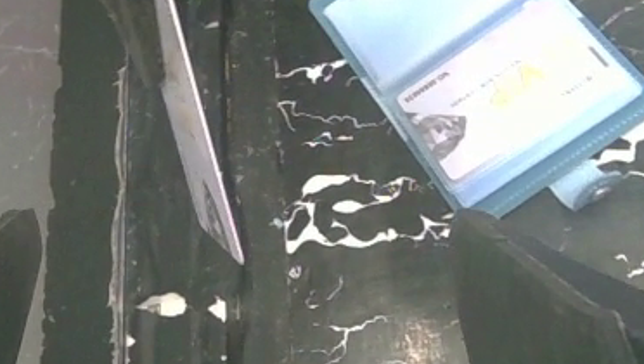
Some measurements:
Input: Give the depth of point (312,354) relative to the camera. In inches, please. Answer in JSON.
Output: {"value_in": 14.7}
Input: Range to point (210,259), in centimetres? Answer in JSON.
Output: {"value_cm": 41.0}
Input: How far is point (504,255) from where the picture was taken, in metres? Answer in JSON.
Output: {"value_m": 0.121}
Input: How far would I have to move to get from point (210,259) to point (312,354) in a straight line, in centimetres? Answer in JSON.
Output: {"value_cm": 7.9}
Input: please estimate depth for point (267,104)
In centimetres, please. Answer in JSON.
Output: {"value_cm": 42.1}
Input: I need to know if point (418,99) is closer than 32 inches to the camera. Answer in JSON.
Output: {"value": true}
